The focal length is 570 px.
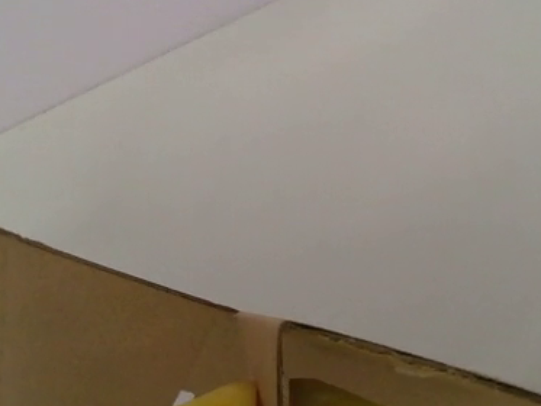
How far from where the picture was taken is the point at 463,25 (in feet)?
1.591

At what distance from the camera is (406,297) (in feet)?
1.098

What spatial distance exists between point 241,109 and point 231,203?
0.293 ft

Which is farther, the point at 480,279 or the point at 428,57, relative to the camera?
the point at 428,57

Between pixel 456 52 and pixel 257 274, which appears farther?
pixel 456 52

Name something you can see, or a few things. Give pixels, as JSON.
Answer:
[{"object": "folded cardboard wall", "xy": [16, 318]}]

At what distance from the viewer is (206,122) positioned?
42.7 cm

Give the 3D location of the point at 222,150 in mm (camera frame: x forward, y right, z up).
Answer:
(410, -35, 38)

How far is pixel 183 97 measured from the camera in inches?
17.49

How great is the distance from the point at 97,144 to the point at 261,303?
18.0cm

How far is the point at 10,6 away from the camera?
1.438 feet

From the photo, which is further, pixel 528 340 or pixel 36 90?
pixel 36 90

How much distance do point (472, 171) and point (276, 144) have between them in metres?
0.136

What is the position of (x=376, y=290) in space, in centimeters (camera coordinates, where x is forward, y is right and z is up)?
(33.9, 6.3, -5.2)

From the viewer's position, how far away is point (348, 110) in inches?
16.88

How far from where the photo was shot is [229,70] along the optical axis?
46.1cm

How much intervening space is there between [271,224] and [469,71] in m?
0.211

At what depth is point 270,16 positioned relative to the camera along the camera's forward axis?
1.644ft
